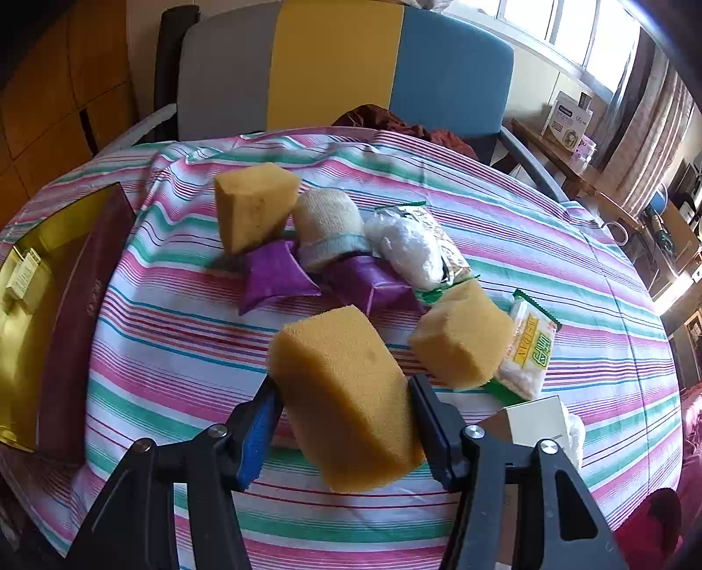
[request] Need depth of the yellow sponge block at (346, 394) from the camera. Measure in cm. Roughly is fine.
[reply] approx. 9 cm
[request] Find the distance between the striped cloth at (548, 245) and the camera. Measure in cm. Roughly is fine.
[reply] approx. 29 cm
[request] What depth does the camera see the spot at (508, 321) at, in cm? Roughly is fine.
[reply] approx. 18 cm
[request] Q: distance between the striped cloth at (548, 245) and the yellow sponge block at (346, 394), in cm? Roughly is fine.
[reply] approx. 37 cm
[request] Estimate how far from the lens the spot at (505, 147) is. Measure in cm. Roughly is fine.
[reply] approx. 63 cm
